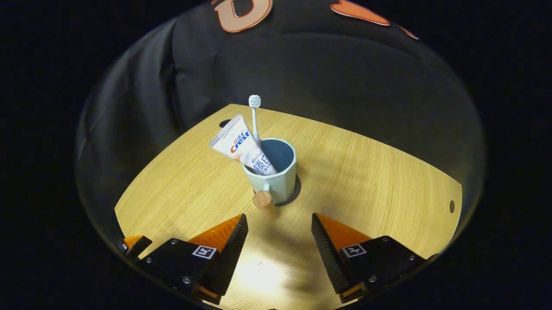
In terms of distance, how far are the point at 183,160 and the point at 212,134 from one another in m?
0.126

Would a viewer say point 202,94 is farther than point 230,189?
Yes

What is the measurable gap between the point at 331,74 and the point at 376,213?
0.327 m

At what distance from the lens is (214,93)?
1.619 ft

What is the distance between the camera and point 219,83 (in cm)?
42.7

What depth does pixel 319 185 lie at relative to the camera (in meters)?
0.237

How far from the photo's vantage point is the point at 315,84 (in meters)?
0.272

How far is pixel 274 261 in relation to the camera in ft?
0.516

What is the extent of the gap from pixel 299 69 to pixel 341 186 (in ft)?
1.002

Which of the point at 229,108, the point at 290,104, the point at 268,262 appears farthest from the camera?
the point at 229,108

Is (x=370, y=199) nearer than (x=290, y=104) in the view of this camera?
Yes

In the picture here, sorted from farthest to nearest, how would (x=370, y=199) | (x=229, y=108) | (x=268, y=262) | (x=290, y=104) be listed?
(x=229, y=108) > (x=290, y=104) > (x=370, y=199) > (x=268, y=262)

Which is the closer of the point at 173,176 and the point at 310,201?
the point at 310,201

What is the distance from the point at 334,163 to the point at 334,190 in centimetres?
6.7

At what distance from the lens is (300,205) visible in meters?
0.219

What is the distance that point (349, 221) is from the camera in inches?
7.26

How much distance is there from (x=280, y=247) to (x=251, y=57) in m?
0.492

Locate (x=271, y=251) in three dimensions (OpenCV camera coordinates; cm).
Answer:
(-0.9, 16.5, 17.1)

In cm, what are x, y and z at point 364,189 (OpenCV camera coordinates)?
(16.5, 6.6, 21.6)

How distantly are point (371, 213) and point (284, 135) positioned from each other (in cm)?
27.4

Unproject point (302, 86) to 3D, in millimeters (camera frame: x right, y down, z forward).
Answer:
(63, -205, 296)

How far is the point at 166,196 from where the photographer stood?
245 millimetres

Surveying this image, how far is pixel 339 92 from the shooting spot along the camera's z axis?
10.11 inches
